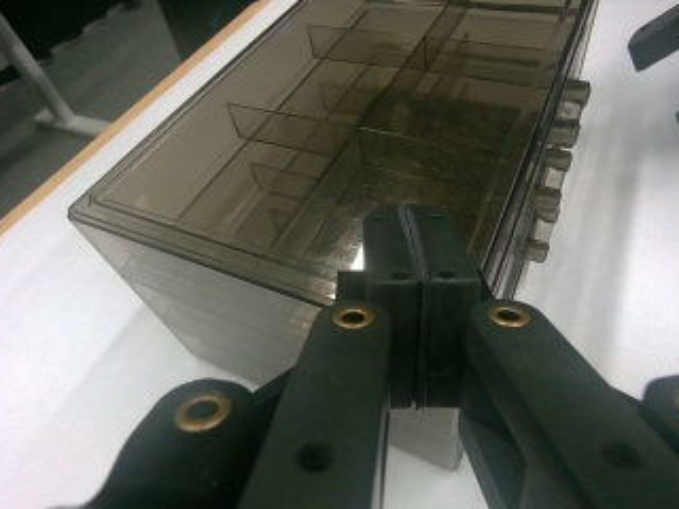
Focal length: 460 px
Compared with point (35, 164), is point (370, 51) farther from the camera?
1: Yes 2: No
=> 2
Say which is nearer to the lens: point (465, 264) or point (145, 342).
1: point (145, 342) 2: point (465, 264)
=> 2
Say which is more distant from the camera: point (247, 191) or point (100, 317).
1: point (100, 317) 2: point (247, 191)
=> 1
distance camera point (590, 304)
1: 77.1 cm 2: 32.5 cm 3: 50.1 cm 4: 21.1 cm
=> 4
